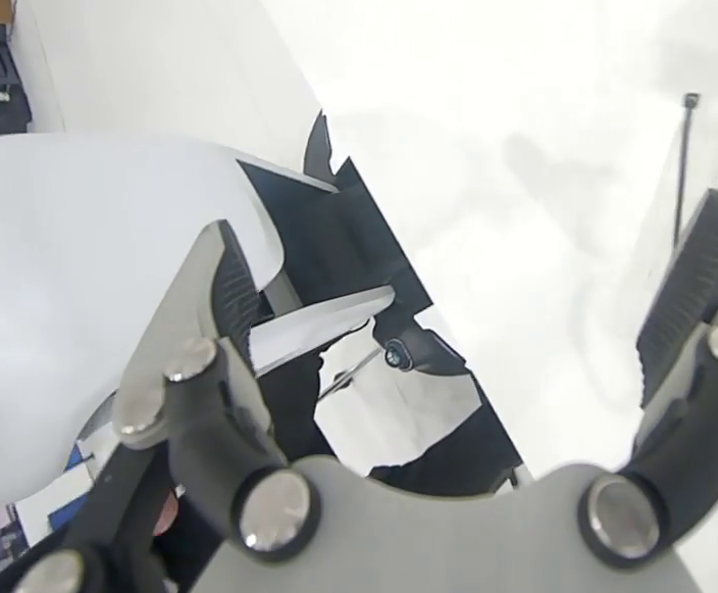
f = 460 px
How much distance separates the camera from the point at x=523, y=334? It's roughly 26.3 cm from the lens.
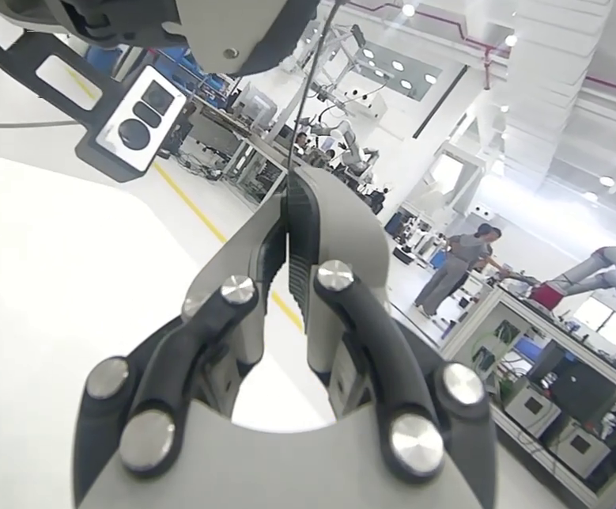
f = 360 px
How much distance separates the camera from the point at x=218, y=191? It's roughly 360.6 cm from the lens.
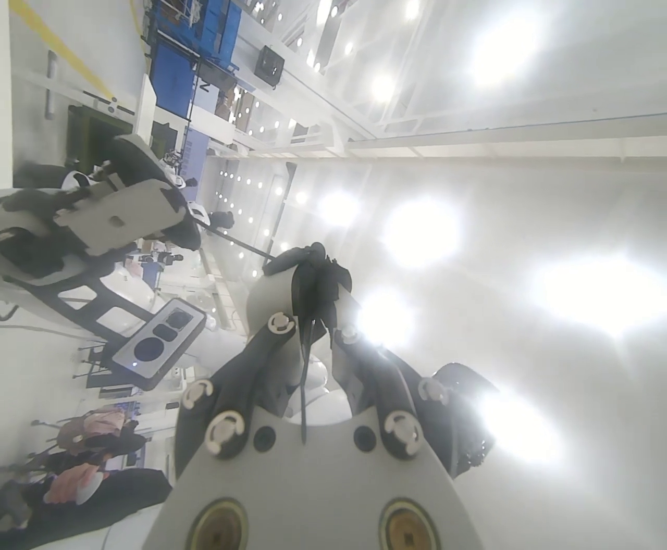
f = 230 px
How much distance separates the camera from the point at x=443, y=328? It's roughly 371.6 cm from the lens.
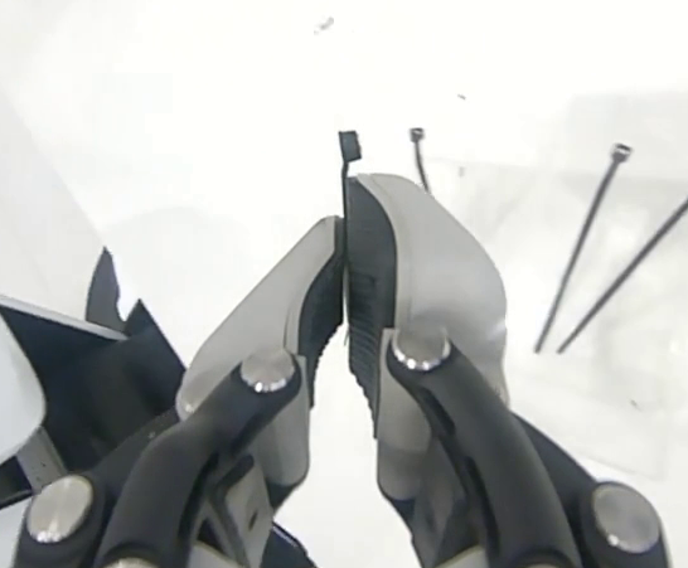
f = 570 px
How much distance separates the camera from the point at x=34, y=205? It's roughly 150.2 cm from the lens.
